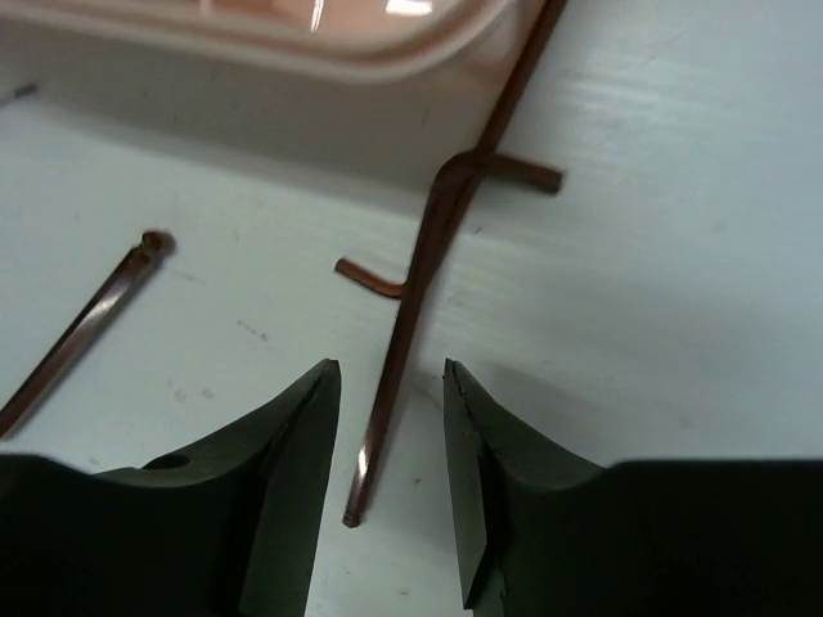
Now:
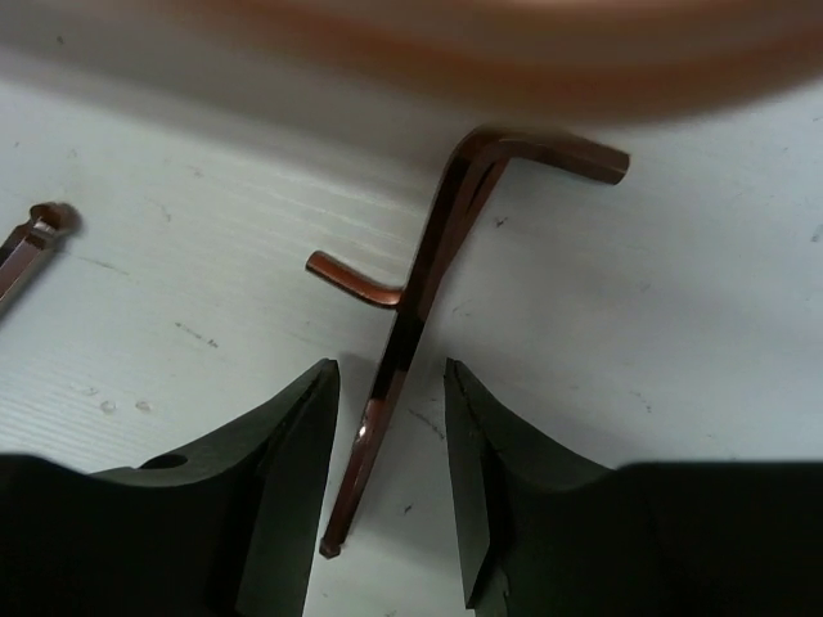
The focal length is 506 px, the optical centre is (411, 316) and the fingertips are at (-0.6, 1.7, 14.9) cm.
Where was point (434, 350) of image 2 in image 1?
[432, 333]
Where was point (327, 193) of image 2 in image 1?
[351, 214]
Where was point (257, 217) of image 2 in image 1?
[301, 235]
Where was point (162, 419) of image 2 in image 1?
[221, 404]
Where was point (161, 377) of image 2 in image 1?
[223, 367]
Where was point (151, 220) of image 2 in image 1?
[225, 241]
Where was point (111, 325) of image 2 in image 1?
[189, 325]
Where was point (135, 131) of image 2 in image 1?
[218, 177]
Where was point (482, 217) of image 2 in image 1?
[463, 227]
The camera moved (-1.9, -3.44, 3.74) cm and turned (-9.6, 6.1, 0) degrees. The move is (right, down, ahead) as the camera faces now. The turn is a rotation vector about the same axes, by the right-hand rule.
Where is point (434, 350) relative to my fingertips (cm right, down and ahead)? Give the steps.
In image 1: (432, 333)
Lens distortion: small
Corrected for the turn = (432, 333) rotated by (9.6, -6.1, 0) degrees = (378, 248)
Disparity in y = 248 - 350 = -102 px
Pixels from centre = 248 - 316 = -68 px
Depth = (focal length × move down - pixels from centre × move ahead) / disparity = (506 × (-3.44) - (-68) × 3.74) / (-102) = (-1740.64 - (-254.32)) / (-102) = -1486.32 / (-102) = 14.6 cm
Right of the camera = (x - centre x) × depth / focal length = (434 - 411) × 14.6 / 506 = 0.7 cm
Down from the camera = (y - centre y) × depth / focal length = (350 - 316) × 14.6 / 506 = 1.0 cm
From the fingertips = (right, down, depth) - fingertips = (0.7, 1.0, 14.6) - (-0.6, 1.7, 14.9) = (1.3, -0.7, -0.3) cm
If I closed now, would that point be between the fingertips? yes
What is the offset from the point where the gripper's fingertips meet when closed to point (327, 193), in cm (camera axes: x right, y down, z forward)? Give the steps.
In image 1: (351, 214)
Lens distortion: small
Corrected for the turn = (351, 214) rotated by (9.6, -6.1, 0) degrees = (291, 119)
Disparity in y = 119 - 193 = -74 px
Pixels from centre = 119 - 316 = -197 px
Depth = (focal length × move down - pixels from centre × move ahead) / disparity = (506 × (-3.44) - (-197) × 3.74) / (-74) = (-1740.64 - (-736.78)) / (-74) = -1003.86 / (-74) = 13.6 cm
Right of the camera = (x - centre x) × depth / focal length = (327 - 411) × 13.6 / 506 = -2.3 cm
Down from the camera = (y - centre y) × depth / focal length = (193 - 316) × 13.6 / 506 = -3.3 cm
From the fingertips = (right, down, depth) - fingertips = (-2.3, -3.3, 13.6) - (-0.6, 1.7, 14.9) = (-1.7, -5.0, -1.3) cm
If I closed now, would that point be between the fingertips? no
